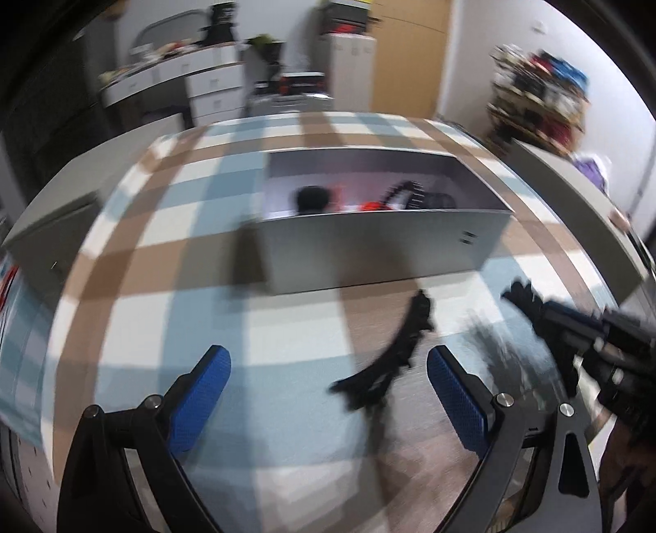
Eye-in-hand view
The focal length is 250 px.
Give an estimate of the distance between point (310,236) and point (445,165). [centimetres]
17.1 centimeters
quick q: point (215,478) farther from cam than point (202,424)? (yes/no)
yes
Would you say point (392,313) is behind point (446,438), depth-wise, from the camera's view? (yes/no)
yes
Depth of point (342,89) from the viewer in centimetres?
125.7 centimeters
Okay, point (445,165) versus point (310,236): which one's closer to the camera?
point (310,236)
